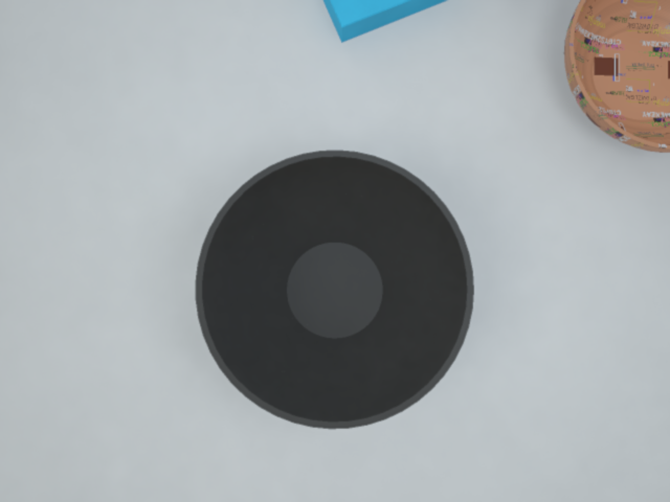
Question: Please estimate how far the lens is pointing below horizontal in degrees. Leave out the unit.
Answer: 84

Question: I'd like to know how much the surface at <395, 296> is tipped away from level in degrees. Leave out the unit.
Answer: 48

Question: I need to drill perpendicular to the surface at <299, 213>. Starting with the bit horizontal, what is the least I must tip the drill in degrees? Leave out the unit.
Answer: 35

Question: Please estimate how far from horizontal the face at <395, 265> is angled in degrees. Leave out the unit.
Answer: 50

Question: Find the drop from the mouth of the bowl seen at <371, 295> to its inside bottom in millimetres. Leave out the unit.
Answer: 82

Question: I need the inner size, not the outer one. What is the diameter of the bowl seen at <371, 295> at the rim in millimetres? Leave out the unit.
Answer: 167

